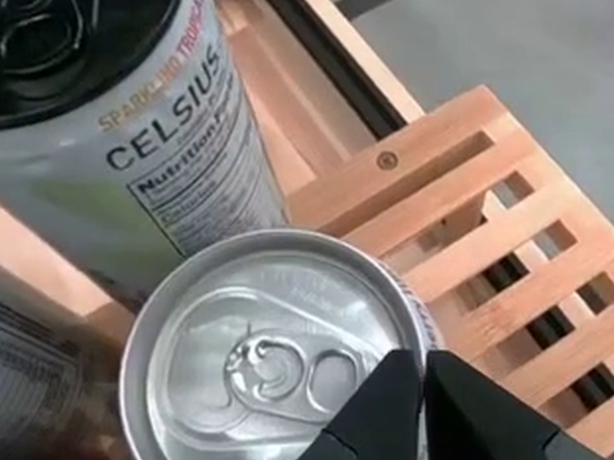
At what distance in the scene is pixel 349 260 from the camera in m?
0.12

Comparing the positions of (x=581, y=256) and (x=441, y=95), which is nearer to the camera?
(x=581, y=256)

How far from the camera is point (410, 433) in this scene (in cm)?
7.2

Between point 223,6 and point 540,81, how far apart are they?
110.9 cm

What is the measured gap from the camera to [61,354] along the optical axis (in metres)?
0.17

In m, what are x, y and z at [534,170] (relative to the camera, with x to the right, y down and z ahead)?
(0.094, -0.025, 0.258)

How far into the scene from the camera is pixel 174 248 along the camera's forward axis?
13.3 centimetres

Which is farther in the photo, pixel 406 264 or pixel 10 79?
pixel 406 264

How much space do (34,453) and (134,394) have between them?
0.07 meters

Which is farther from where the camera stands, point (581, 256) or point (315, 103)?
point (315, 103)

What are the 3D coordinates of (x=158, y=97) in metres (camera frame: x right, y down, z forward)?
(-0.023, -0.021, 0.107)

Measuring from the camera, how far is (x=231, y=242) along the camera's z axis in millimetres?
124

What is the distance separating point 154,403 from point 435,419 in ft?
0.17

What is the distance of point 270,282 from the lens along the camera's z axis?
0.12 meters

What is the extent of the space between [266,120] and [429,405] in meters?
0.42

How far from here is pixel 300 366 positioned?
11.4cm

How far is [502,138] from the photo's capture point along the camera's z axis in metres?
0.27

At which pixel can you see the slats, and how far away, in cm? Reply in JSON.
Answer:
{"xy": [571, 299], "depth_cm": 23.5}
